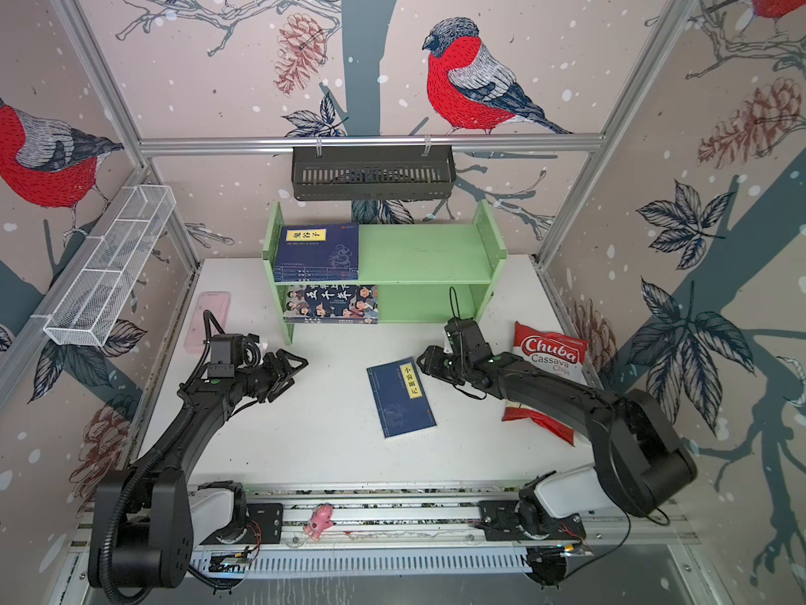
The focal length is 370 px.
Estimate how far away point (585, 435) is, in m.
0.492
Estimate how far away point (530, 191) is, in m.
1.078
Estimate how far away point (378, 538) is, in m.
0.731
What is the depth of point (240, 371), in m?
0.726
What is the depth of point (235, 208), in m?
1.110
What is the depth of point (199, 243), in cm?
121.4
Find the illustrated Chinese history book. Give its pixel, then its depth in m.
(304, 303), 0.923 m
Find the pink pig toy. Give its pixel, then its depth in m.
(322, 520), 0.733 m
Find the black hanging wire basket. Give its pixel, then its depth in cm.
(331, 173), 107.7 cm
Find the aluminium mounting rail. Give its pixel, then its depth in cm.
(438, 519), 75.9 cm
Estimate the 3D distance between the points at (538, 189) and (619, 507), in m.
0.863
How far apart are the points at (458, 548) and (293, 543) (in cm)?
32.4
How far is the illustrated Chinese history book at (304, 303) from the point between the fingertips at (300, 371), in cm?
17.1
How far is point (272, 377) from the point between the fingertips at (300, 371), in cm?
10.5
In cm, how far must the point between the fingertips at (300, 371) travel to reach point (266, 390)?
10.9
